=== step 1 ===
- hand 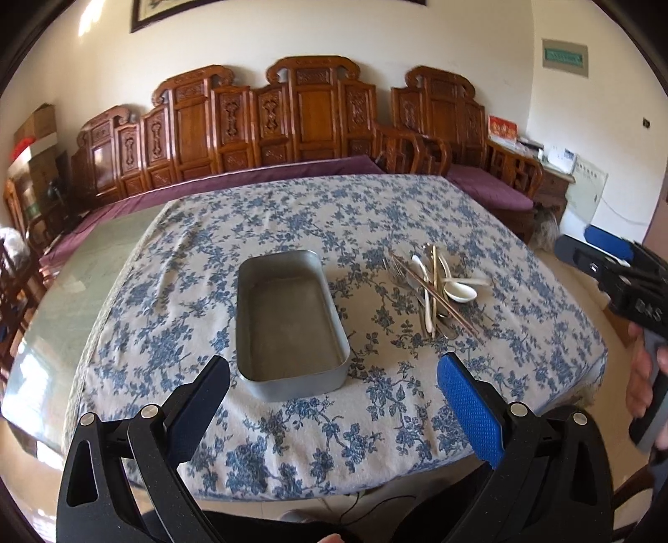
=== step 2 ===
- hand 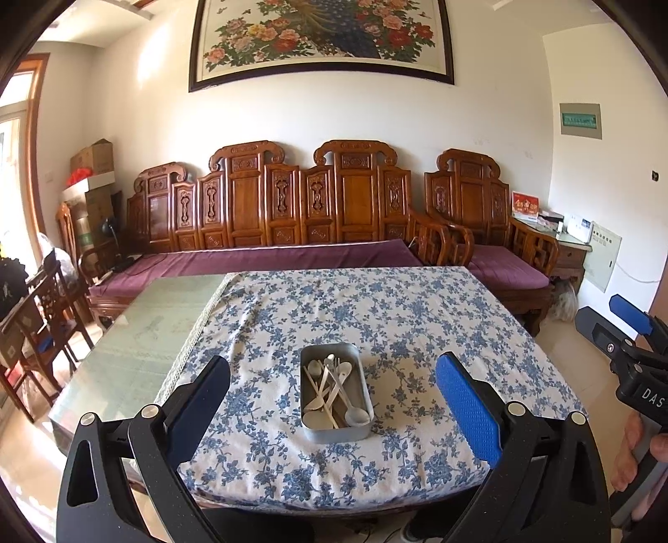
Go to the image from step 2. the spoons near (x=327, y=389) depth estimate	19 in
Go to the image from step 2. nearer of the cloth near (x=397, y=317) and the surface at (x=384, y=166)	the cloth near (x=397, y=317)
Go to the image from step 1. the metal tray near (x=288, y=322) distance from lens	14 in
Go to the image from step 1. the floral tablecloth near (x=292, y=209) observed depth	24 in
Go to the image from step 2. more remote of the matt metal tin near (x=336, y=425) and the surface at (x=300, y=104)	the surface at (x=300, y=104)
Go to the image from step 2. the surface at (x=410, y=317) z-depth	28 in
